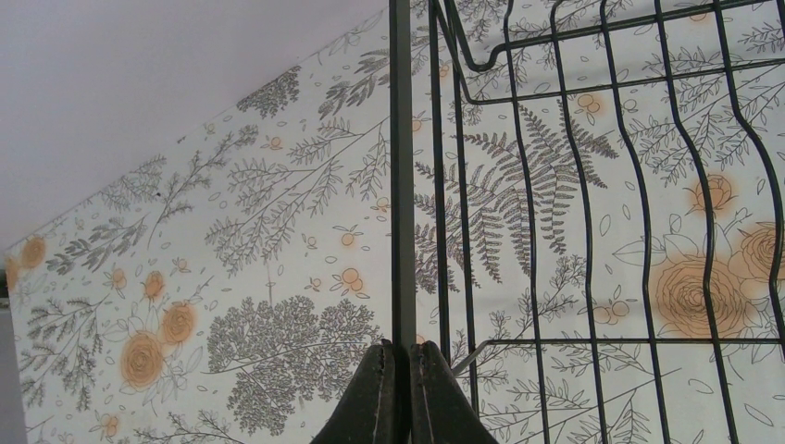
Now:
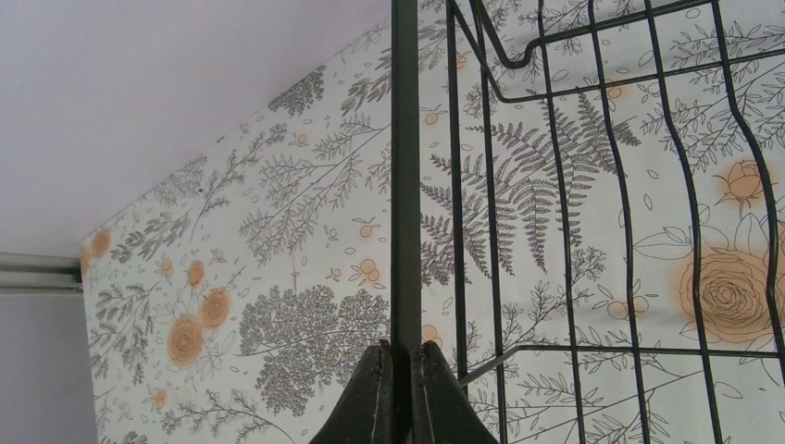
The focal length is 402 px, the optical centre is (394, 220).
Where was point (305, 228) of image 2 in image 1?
[280, 235]
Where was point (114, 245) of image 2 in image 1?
[51, 255]
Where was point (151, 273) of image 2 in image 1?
[99, 285]
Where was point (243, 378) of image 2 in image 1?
[213, 398]
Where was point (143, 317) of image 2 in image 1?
[89, 335]
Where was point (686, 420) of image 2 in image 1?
[664, 416]
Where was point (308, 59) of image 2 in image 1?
[283, 59]
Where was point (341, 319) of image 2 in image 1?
[322, 331]
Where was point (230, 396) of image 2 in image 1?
[197, 418]
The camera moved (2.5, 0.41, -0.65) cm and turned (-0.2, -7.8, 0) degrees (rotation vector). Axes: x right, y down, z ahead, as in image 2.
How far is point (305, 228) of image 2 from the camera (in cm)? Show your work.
In image 1: (280, 235)
Lens distortion: small
Without the rotation = (280, 235) rotated by (0.2, 7.8, 0) degrees = (337, 233)
Disparity in x = 337 - 305 = 32 px
Pixels from centre = 337 - 394 = -57 px
Depth = (focal length · move right - pixels from centre · move ahead) / disparity = (402 · 2.5 - (-57) · (-0.65)) / 32 = (1005 - 37.05) / 32 = 967.95 / 32 = 30.2 cm
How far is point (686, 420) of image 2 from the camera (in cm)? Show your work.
In image 1: (664, 416)
Lens distortion: small
Without the rotation = (664, 416) rotated by (0.2, 7.8, 0) degrees = (751, 436)
Disparity in x = 751 - 686 = 65 px
Pixels from centre = 751 - 394 = 357 px
Depth = (focal length · move right - pixels from centre · move ahead) / disparity = (402 · 2.5 - 357 · (-0.65)) / 65 = (1005 - (-232.05)) / 65 = 1237.05 / 65 = 19.0 cm
